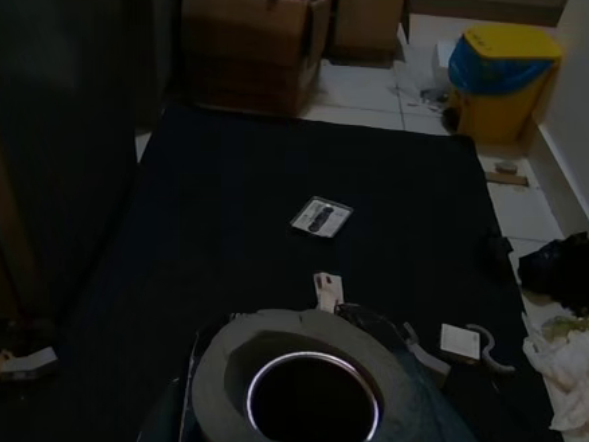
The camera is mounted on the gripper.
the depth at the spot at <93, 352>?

93.8 centimeters.

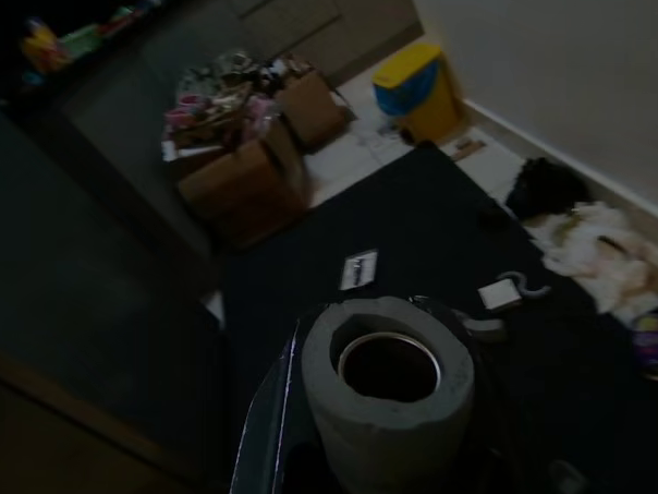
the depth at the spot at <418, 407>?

6.2 centimeters.

